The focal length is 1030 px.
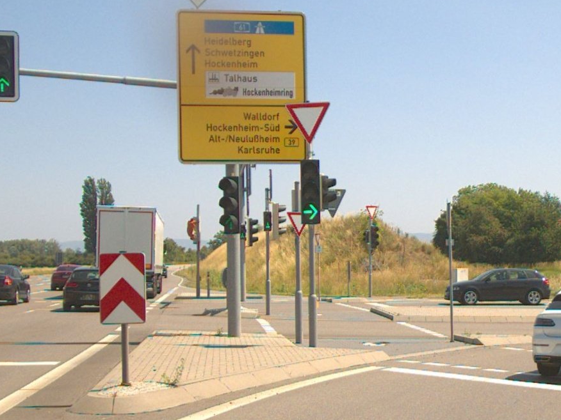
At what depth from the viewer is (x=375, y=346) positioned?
21450 millimetres

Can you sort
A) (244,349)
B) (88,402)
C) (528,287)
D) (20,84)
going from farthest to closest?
(528,287) → (20,84) → (244,349) → (88,402)

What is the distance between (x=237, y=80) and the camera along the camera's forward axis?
2172 cm

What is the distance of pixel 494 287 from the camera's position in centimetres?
4040

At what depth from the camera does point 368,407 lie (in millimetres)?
11618

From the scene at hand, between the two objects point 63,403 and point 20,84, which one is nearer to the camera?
point 63,403

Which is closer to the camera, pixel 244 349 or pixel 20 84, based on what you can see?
pixel 244 349

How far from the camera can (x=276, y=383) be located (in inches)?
553

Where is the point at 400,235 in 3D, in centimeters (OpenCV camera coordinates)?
(896, 180, 7670)

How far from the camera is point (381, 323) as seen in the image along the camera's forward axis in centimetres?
2951

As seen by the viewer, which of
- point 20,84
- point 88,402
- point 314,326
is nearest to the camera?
point 88,402

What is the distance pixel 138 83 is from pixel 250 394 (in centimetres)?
1064

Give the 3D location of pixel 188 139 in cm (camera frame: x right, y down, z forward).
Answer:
(-187, -138, 2160)

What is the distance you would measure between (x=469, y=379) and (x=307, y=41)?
9.39 meters

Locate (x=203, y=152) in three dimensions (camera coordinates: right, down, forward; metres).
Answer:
(-1.57, -1.12, 21.60)

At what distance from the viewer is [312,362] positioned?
15851mm

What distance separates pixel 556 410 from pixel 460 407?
3.72ft

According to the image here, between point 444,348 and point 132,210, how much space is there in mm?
27974

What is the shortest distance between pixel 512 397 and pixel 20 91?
12.8 meters

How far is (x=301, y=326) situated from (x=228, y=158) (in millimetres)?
7415

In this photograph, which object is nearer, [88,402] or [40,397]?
[88,402]

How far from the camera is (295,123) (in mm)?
19372

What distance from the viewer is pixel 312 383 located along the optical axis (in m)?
14.1
